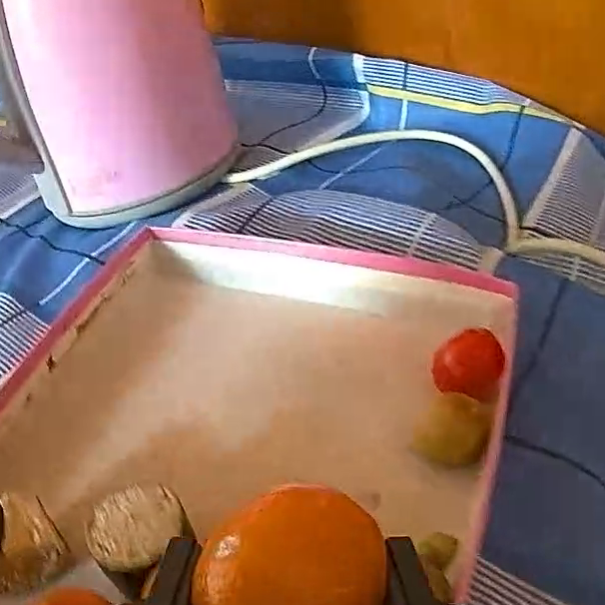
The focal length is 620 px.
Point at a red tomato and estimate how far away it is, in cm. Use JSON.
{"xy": [470, 365], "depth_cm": 22.3}
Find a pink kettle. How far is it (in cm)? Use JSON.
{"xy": [99, 50], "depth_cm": 29.3}
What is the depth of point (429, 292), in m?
0.257
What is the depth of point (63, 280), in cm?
33.8
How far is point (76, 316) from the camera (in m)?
0.266
